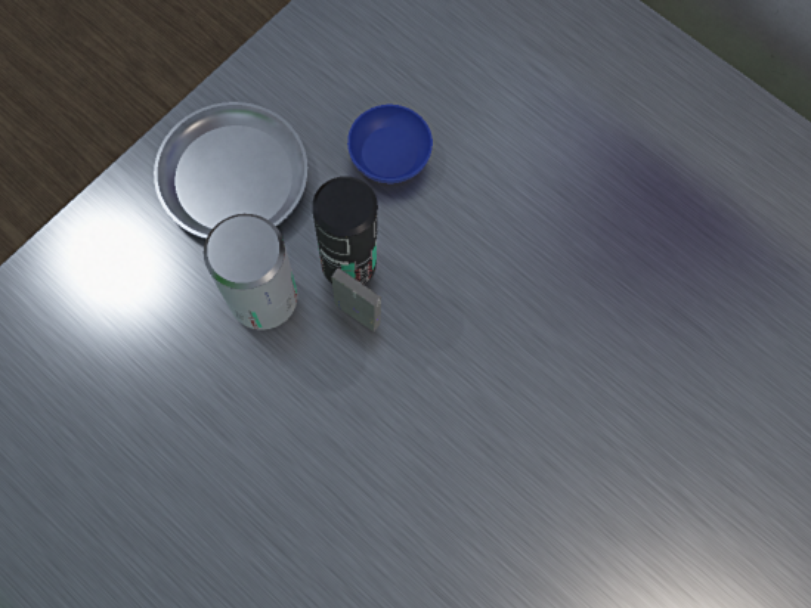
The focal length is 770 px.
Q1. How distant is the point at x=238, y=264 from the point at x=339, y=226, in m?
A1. 0.086

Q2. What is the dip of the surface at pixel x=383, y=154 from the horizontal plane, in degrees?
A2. 0

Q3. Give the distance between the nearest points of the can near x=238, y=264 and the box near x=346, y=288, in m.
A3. 0.036

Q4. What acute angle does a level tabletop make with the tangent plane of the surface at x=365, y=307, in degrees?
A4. 89

